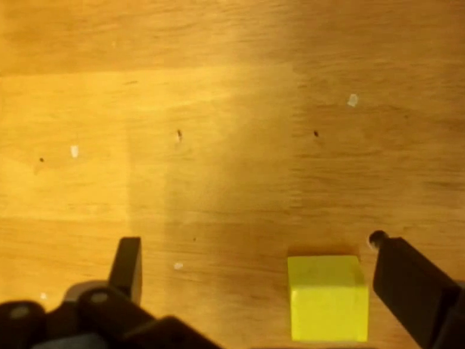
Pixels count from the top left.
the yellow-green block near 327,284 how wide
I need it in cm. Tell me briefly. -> Roughly 3.3 cm.
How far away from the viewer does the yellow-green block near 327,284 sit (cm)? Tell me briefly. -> Looks like 19.6 cm.
